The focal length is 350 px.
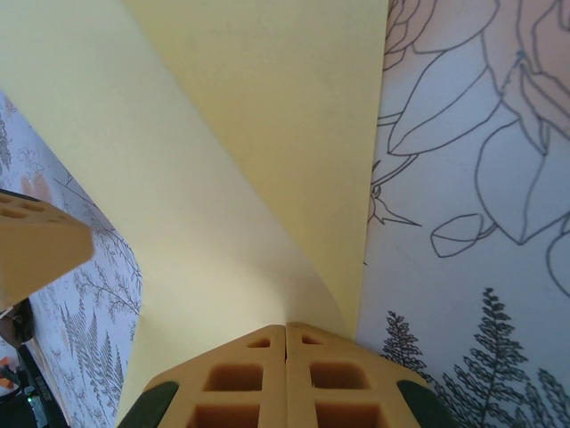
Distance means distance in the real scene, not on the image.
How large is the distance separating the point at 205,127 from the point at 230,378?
6.4 centimetres

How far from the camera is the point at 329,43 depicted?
0.066m

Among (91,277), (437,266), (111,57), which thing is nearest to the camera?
(437,266)

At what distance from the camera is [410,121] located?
60 mm

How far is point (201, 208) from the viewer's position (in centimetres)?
10.7

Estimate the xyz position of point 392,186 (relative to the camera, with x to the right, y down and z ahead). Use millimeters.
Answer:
(20, -5, 65)

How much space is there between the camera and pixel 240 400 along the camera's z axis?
0.194ft

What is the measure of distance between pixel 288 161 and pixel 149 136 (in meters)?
0.063

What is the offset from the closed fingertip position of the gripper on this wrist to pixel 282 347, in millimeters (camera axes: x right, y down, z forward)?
(-1, -5, -17)

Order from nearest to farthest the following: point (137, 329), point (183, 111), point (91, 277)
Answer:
point (183, 111), point (137, 329), point (91, 277)

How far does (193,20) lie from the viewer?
0.091 metres

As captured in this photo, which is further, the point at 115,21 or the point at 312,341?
the point at 115,21

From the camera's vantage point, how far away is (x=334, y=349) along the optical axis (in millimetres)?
76

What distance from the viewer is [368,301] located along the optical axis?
0.244 ft

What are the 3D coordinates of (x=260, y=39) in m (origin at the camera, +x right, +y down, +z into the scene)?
(-0.006, -0.038, 0.077)

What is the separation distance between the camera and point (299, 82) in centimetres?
7.2

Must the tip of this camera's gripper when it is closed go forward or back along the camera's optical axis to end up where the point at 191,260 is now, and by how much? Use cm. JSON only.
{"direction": "forward", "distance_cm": 2.5}

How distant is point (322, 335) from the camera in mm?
83

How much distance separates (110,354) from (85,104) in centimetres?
14.7

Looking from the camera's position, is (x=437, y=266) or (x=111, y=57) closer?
(x=437, y=266)

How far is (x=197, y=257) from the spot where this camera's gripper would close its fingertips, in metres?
0.042

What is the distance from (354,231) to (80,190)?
163 mm

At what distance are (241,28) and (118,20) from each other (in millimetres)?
62

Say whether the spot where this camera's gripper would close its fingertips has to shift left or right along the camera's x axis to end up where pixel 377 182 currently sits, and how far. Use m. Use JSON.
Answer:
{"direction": "right", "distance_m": 0.017}

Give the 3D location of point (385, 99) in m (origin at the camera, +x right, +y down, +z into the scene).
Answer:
(0.018, -0.020, 0.062)

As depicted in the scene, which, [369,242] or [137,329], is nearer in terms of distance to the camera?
[369,242]

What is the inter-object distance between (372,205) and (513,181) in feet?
0.079
